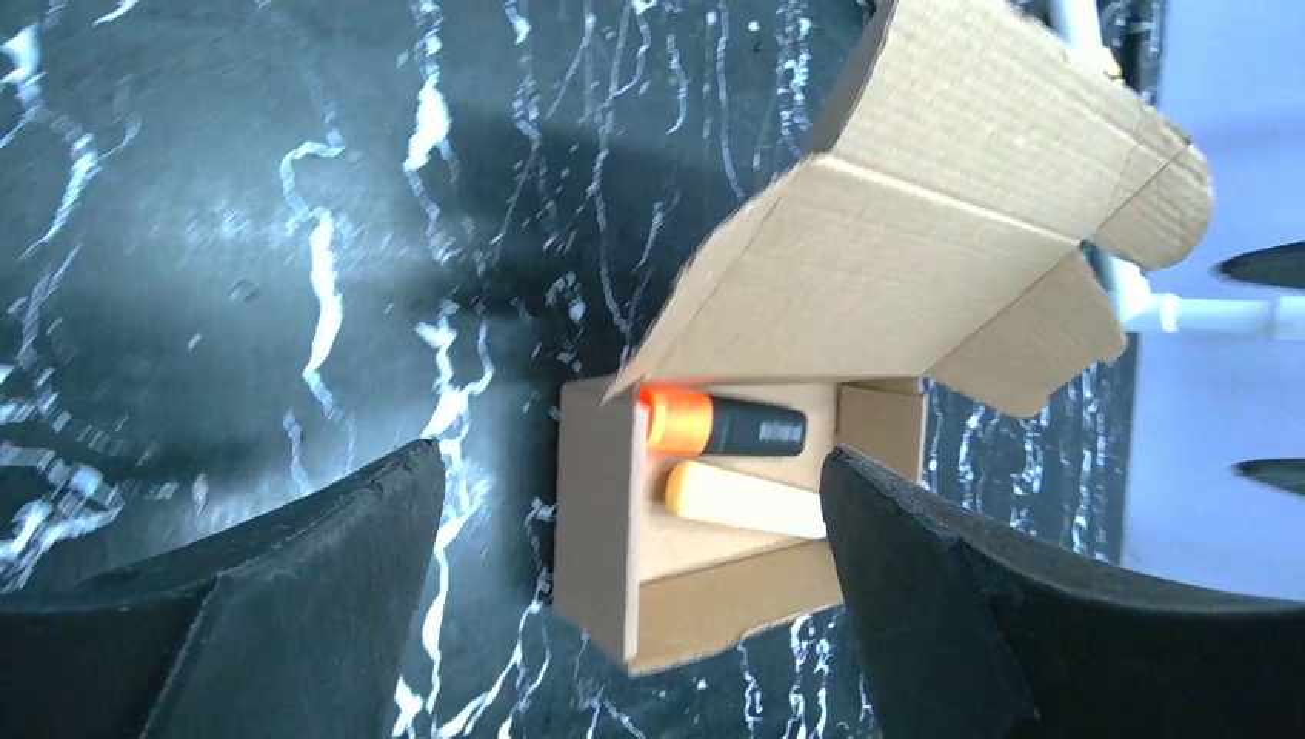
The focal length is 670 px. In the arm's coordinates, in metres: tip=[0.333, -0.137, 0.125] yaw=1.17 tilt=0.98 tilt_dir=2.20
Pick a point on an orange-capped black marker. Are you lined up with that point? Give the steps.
Orange-capped black marker: pixel (699, 424)
Where the gripper would land if it went straight down: (443, 405)
Error right in the picture ~ 0.105 m
Error up in the picture ~ -0.014 m
Picture right, in the arm's axes = (cos(yaw), sin(yaw)) = (cos(1.17), sin(1.17)) = (0.390, 0.921)
Picture up, in the arm's axes = (-sin(yaw), cos(yaw)) = (-0.921, 0.390)
Move = error right * picture right + error up * picture up = 0.105 * (0.390, 0.921) + (-0.014) * (-0.921, 0.390) = (0.054, 0.091) m
Goal = tip + move = (0.333, -0.137) + (0.054, 0.091) = (0.387, -0.046) m
Distance to move = sqrt(0.054**2 + 0.091**2) = 0.106 m
Lined up (within 0.02 m)? 0.106 >= 0.02, so no
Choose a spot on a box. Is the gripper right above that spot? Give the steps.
Box: pixel (894, 273)
Where the gripper would land if it went straight down: (443, 405)
Error right in the picture ~ 0.125 m
Error up in the picture ~ 0.046 m
Picture right, in the arm's axes = (cos(yaw), sin(yaw)) = (cos(1.17), sin(1.17)) = (0.390, 0.921)
Picture up, in the arm's axes = (-sin(yaw), cos(yaw)) = (-0.921, 0.390)
Move = error right * picture right + error up * picture up = 0.125 * (0.390, 0.921) + 0.046 * (-0.921, 0.390) = (0.006, 0.133) m
Goal = tip + move = (0.333, -0.137) + (0.006, 0.133) = (0.339, -0.004) m
Distance to move = sqrt(0.006**2 + 0.133**2) = 0.133 m
Lined up (within 0.02 m)? 0.133 >= 0.02, so no
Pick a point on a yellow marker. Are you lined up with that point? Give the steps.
Yellow marker: pixel (722, 496)
Where the gripper would land if it went straight down: (443, 405)
Error right in the picture ~ 0.121 m
Error up in the picture ~ -0.049 m
Picture right, in the arm's axes = (cos(yaw), sin(yaw)) = (cos(1.17), sin(1.17)) = (0.390, 0.921)
Picture up, in the arm's axes = (-sin(yaw), cos(yaw)) = (-0.921, 0.390)
Move = error right * picture right + error up * picture up = 0.121 * (0.390, 0.921) + (-0.049) * (-0.921, 0.390) = (0.092, 0.092) m
Goal = tip + move = (0.333, -0.137) + (0.092, 0.092) = (0.425, -0.045) m
Distance to move = sqrt(0.092**2 + 0.092**2) = 0.130 m
Lined up (within 0.02 m)? 0.130 >= 0.02, so no
